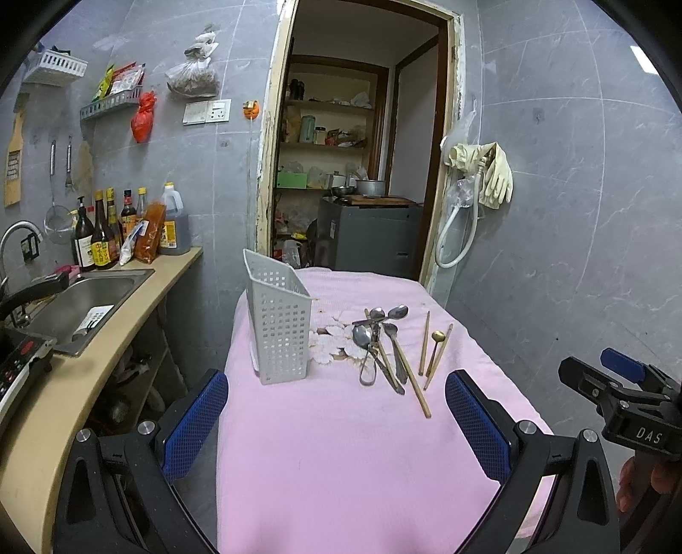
1. real length of the upright holder @ (279, 328)?
18.6 centimetres
2. Okay, the pink counter @ (341, 460) versus the utensils @ (402, 354): which one's closer to the camera?
The pink counter
3. Can I get the width of the upright holder @ (279, 328)?
7.6 centimetres
